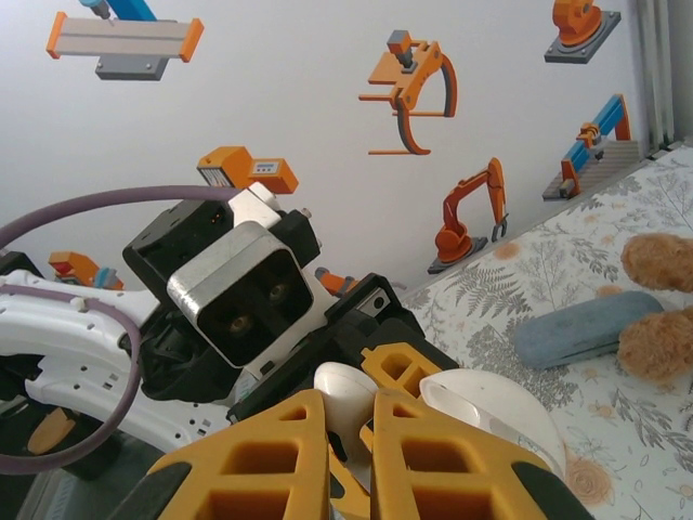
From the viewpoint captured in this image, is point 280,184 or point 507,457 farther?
point 280,184

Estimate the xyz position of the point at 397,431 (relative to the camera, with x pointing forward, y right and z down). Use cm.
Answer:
(7.3, 0.9, 3.0)

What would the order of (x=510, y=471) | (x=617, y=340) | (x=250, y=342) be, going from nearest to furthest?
1. (x=510, y=471)
2. (x=250, y=342)
3. (x=617, y=340)

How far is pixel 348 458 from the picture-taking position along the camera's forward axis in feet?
0.307

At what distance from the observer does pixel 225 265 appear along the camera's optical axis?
5.75 inches

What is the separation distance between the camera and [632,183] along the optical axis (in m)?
0.673

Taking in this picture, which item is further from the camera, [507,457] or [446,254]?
[446,254]

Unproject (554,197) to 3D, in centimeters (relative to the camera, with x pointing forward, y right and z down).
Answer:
(78.4, 38.3, -11.3)

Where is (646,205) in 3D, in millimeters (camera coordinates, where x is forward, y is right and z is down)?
(625, 443, -80)

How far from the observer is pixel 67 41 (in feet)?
1.717

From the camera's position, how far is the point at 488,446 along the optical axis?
6.8 centimetres

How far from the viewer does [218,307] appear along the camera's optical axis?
141mm

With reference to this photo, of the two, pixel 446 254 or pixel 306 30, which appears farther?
pixel 446 254

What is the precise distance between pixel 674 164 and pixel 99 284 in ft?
3.054

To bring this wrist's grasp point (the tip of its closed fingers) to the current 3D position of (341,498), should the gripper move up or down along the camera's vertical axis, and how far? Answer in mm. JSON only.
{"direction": "down", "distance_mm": 46}

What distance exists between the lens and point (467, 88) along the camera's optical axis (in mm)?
654

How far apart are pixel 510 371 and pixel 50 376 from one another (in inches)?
19.70

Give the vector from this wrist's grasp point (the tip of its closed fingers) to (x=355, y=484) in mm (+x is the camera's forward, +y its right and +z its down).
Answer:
(48, 2, 41)

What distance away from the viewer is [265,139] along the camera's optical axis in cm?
63.0

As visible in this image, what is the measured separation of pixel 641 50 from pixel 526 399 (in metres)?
0.782

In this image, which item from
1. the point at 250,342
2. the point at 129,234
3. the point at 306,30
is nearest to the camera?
the point at 250,342

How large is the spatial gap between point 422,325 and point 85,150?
547 mm

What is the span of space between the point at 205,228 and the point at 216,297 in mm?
88

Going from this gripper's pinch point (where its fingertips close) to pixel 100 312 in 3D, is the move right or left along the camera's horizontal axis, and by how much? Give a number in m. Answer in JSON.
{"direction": "left", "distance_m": 0.186}

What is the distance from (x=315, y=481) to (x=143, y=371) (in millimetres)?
215

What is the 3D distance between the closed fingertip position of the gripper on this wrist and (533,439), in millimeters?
56

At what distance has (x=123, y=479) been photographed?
2.303ft
